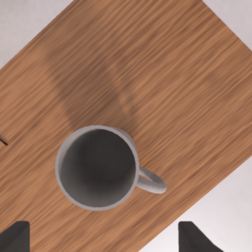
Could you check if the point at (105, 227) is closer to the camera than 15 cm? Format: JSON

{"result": false}

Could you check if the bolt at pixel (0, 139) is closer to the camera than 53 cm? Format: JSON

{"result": true}

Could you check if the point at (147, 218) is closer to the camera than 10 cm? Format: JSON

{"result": false}

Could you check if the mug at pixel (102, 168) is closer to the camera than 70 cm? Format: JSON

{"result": true}

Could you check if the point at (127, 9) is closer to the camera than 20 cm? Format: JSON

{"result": false}

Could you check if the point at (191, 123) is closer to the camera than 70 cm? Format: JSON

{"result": true}

